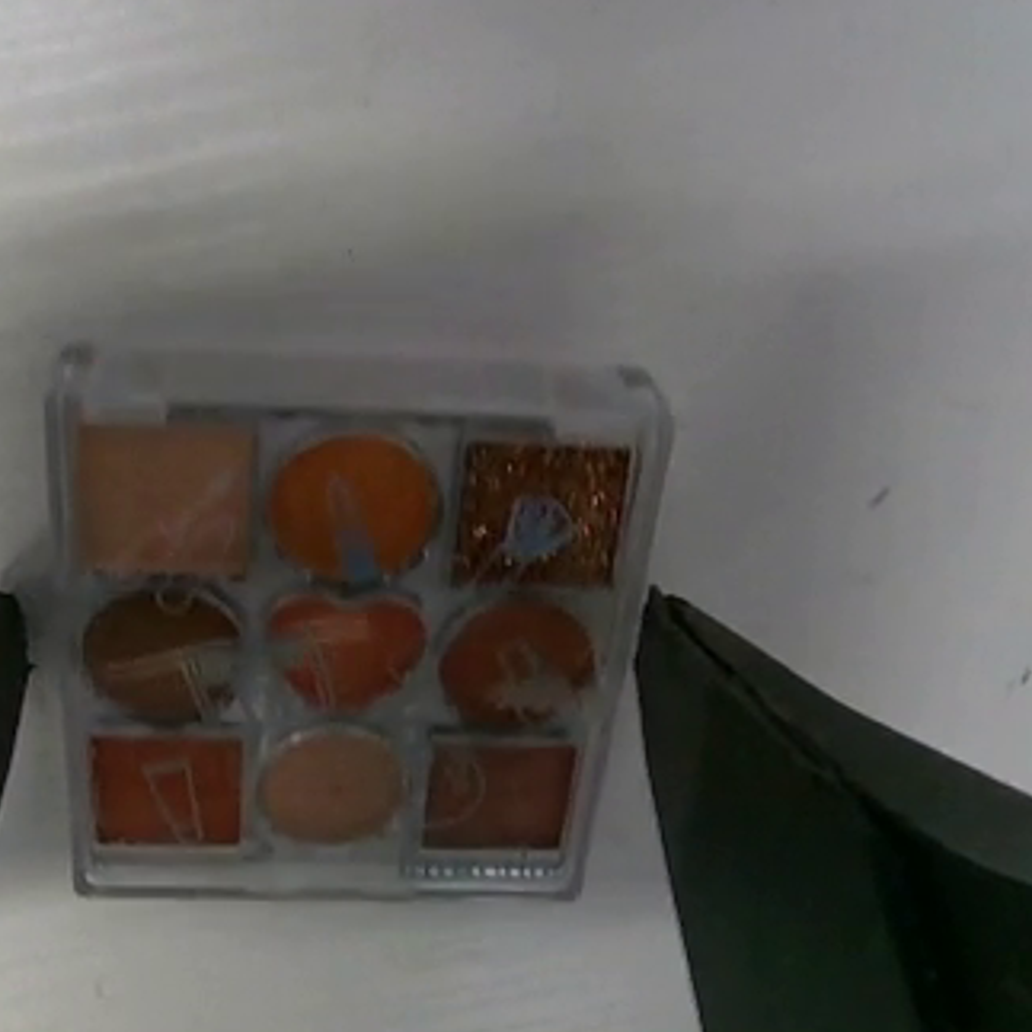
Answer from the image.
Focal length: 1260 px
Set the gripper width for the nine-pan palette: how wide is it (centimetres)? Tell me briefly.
In reality, the nine-pan palette is 6.8 cm wide.

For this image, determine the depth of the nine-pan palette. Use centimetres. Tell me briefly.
In camera coordinates, the nine-pan palette has a depth of 14.6 cm.

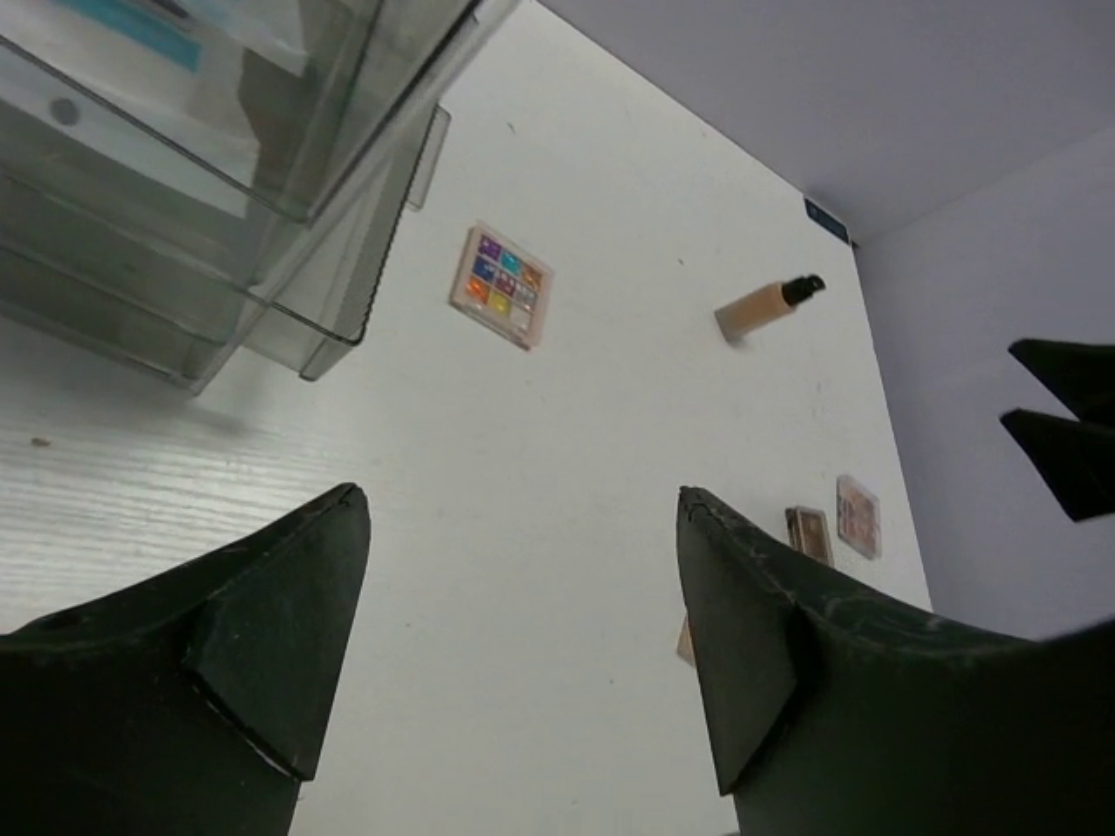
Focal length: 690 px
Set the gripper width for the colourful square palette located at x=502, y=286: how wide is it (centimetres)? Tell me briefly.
In reality, the colourful square palette located at x=502, y=286 is 7.5 cm wide.

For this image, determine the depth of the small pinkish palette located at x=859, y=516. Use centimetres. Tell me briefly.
In camera coordinates, the small pinkish palette located at x=859, y=516 has a depth of 72.9 cm.

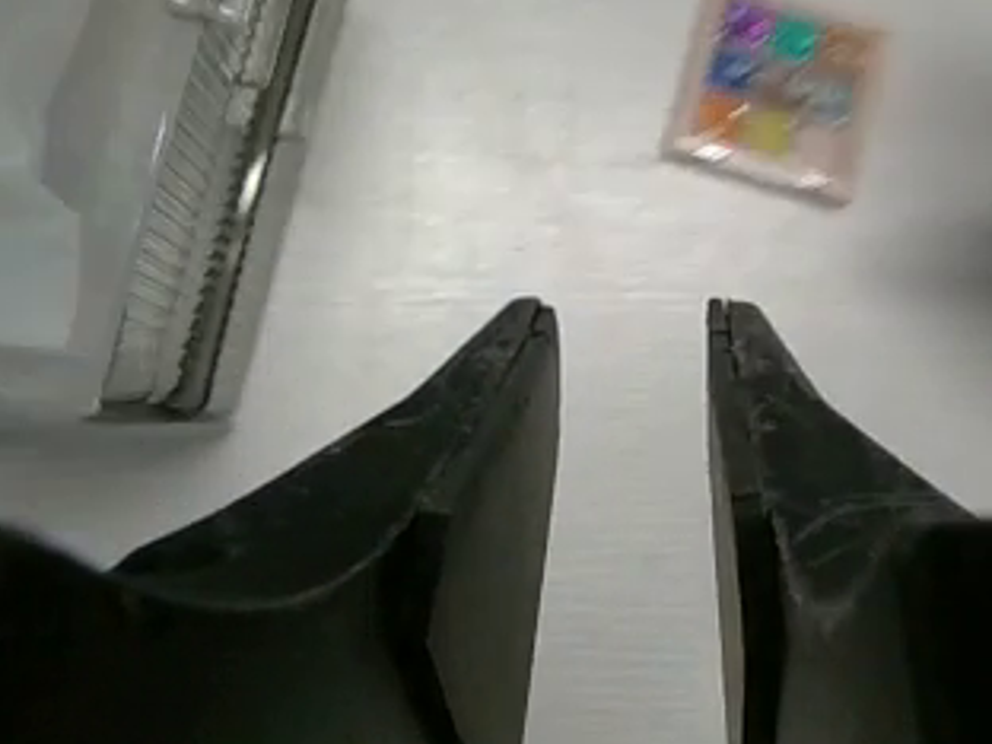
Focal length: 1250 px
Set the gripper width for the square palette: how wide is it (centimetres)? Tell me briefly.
In reality, the square palette is 7.1 cm wide.

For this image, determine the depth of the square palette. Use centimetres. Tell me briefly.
In camera coordinates, the square palette has a depth of 46.7 cm.

